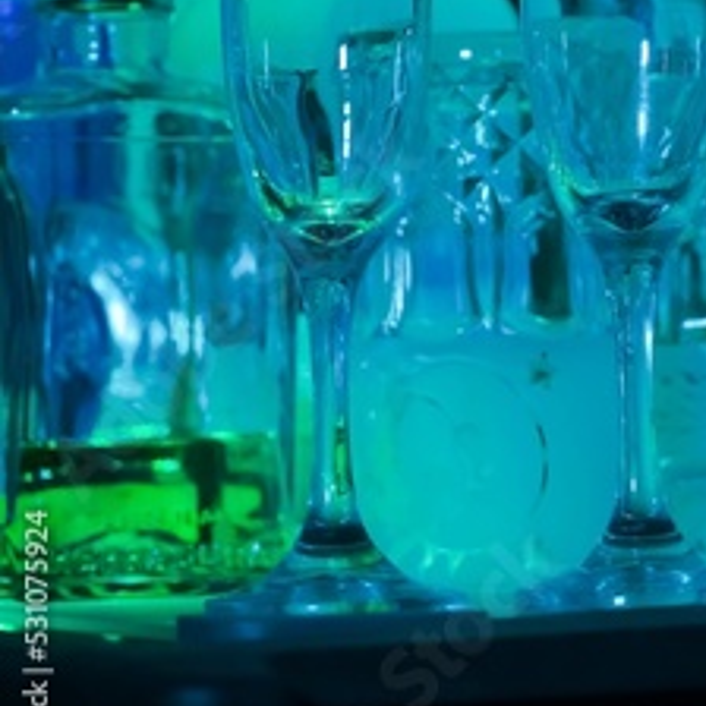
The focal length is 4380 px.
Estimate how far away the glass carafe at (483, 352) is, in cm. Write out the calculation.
Endpoints: (487, 34), (483, 603)
True span ≈ 17.1 cm
Span in pixels = √((487 - 483)² + (603 - 34)²) = 569 px
Distance = focal length · true span / span in pixels = 4380 · 17.1 / 569 = 131.6 cm
